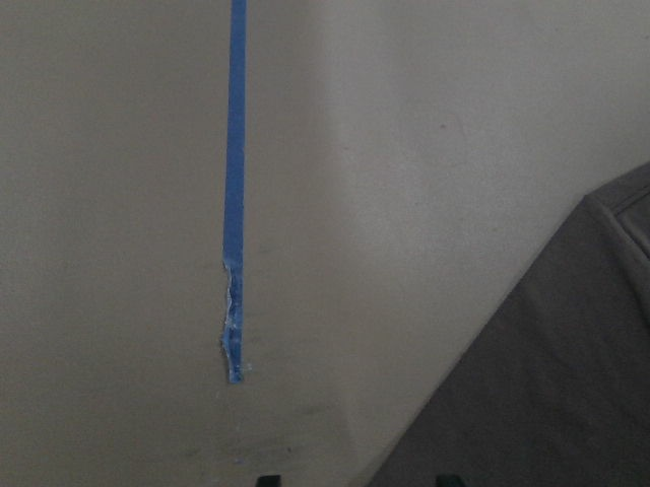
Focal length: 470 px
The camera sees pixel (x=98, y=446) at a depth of 195 mm.
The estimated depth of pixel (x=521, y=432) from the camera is 205 mm.
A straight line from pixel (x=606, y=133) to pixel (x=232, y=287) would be 238 mm long.
